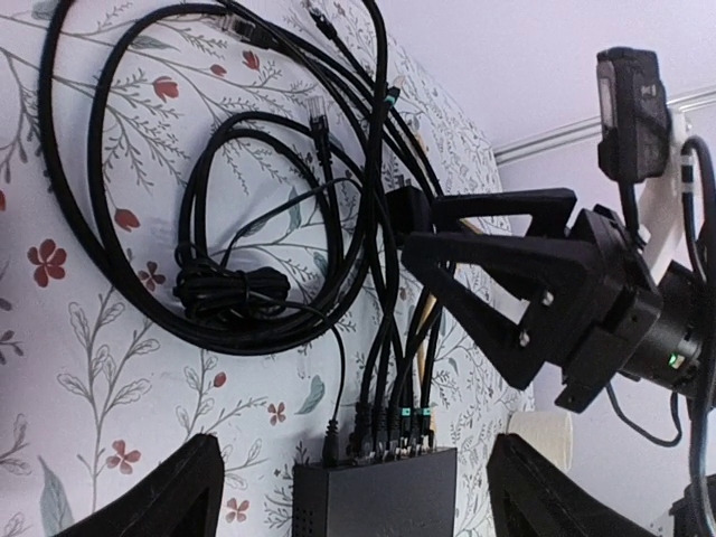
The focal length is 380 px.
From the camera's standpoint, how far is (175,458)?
0.07 meters

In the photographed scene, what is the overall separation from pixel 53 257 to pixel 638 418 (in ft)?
2.77

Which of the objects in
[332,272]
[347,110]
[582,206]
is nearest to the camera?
[332,272]

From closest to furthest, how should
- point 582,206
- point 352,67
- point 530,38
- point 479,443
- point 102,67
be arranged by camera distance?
1. point 102,67
2. point 352,67
3. point 479,443
4. point 530,38
5. point 582,206

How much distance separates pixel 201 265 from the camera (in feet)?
0.49

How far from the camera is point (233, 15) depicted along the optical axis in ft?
0.68

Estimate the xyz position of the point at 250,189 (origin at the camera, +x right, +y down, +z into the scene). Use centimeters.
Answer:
(-5.7, -4.0, 20.1)

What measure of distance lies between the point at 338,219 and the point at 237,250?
0.271 feet

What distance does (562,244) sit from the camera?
12.6 cm

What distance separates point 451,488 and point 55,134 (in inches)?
13.28

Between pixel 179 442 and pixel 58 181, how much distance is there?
11.6 cm

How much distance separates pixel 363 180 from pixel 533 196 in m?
0.13

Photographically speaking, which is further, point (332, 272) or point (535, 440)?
point (535, 440)

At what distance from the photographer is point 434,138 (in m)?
0.45

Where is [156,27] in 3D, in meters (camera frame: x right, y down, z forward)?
(-0.108, -0.129, 0.161)

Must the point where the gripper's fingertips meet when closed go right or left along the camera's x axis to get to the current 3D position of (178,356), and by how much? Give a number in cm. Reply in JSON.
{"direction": "left", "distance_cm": 7.6}

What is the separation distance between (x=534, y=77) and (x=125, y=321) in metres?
0.63

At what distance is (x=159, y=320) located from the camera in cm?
13.5

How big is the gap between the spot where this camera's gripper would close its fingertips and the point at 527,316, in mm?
86

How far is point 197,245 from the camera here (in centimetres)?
15.9

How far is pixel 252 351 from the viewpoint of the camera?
0.17m

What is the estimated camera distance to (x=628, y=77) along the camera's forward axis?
0.327ft

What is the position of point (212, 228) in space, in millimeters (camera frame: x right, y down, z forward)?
(-69, -17, 176)

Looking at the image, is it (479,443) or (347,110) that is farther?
(479,443)

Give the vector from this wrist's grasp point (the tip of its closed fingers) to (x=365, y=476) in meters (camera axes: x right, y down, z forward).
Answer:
(0.005, 0.065, 0.095)

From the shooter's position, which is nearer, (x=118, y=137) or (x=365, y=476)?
(x=118, y=137)

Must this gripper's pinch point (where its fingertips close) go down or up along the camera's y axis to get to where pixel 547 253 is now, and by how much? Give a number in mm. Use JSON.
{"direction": "up", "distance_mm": 55}
